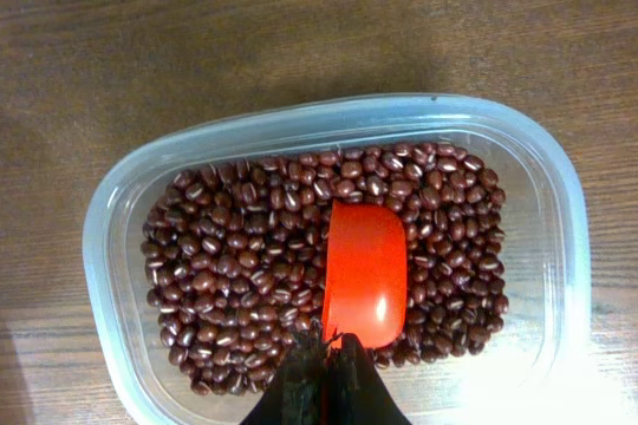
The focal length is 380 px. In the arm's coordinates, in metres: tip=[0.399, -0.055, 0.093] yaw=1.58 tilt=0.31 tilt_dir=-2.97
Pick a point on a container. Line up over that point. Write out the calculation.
Container: pixel (459, 390)
Where the gripper would land: (338, 306)
Gap right in the image ≈ 0.062 m
Gap up in the image ≈ -0.074 m
Image right, in the arm's axes = (cos(yaw), sin(yaw)) = (cos(1.58), sin(1.58)) = (-0.009, 1.000)
Image up, in the arm's axes = (-sin(yaw), cos(yaw)) = (-1.000, -0.009)
Move = gap right × image right + gap up × image up = 0.062 × (-0.009, 1.000) + (-0.074) × (-1.000, -0.009) = (0.073, 0.063) m
Target = tip + move = (0.399, -0.055) + (0.073, 0.063) = (0.472, 0.008) m
Distance to move = √(0.073² + 0.063²) = 0.096 m
Already lined up (within 0.02 m)? 0.096 ≥ 0.02, so no
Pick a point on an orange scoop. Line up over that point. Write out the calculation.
Orange scoop: pixel (366, 261)
Where the gripper would land: (338, 306)
Gap right in the image ≈ 0.009 m
Gap up in the image ≈ 0.014 m
Image right, in the arm's axes = (cos(yaw), sin(yaw)) = (cos(1.58), sin(1.58)) = (-0.009, 1.000)
Image up, in the arm's axes = (-sin(yaw), cos(yaw)) = (-1.000, -0.009)
Move = gap right × image right + gap up × image up = 0.009 × (-0.009, 1.000) + 0.014 × (-1.000, -0.009) = (-0.014, 0.009) m
Target = tip + move = (0.399, -0.055) + (-0.014, 0.009) = (0.385, -0.046) m
Distance to move = √((-0.014)² + 0.009²) = 0.017 m
Already lined up (within 0.02 m)? 0.017 < 0.02, so yes
